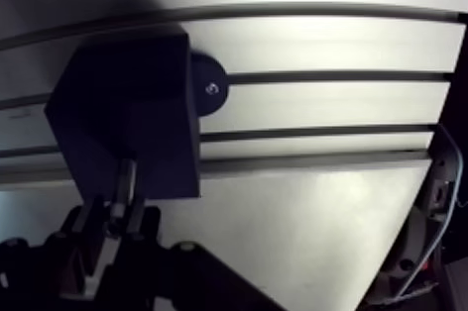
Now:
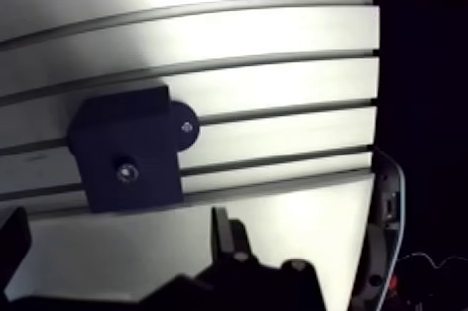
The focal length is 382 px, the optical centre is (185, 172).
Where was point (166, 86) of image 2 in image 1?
[185, 35]
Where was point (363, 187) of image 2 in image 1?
[416, 173]
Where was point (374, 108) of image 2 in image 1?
[447, 84]
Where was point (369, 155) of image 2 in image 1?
[429, 135]
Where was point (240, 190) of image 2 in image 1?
[271, 162]
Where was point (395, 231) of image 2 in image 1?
[439, 223]
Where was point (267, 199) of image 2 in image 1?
[300, 176]
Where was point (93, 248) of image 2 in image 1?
hidden
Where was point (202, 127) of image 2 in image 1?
[232, 87]
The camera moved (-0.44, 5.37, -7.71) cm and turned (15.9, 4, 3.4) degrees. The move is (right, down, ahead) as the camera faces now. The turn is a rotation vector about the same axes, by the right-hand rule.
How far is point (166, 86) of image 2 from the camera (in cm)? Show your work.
Match in image 1: (185, 35)
Lens distortion: too large to triangulate
Estimated depth ≈ 31.5 cm
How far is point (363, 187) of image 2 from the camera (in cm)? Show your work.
Match in image 1: (416, 173)
Lens distortion: too large to triangulate
Estimated depth ≈ 36.8 cm
